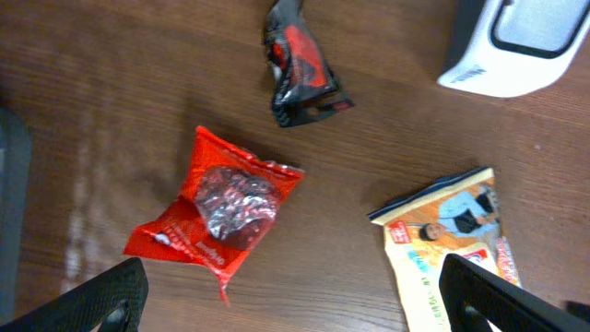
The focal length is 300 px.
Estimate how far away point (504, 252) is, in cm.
31.3
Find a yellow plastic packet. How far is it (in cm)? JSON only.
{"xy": [439, 222], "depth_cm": 30.9}
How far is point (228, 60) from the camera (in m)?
0.299
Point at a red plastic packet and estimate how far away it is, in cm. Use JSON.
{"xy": [177, 239], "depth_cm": 26.4}
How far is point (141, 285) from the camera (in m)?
0.093
